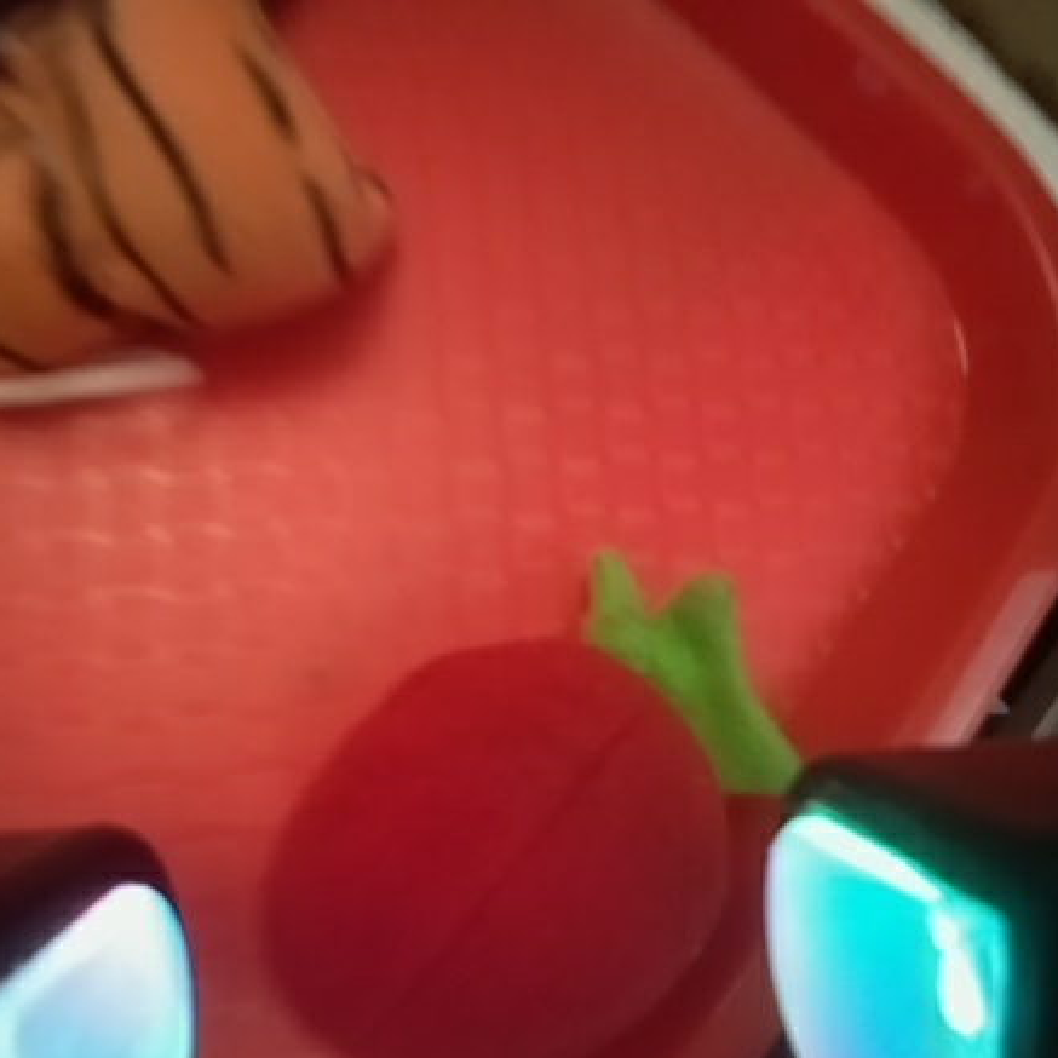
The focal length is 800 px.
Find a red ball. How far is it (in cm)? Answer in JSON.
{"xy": [502, 848], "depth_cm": 7.4}
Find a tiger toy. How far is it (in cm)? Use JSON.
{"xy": [117, 180], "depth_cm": 8.1}
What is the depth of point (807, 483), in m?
0.130
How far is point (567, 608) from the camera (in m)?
0.120
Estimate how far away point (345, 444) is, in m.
0.116
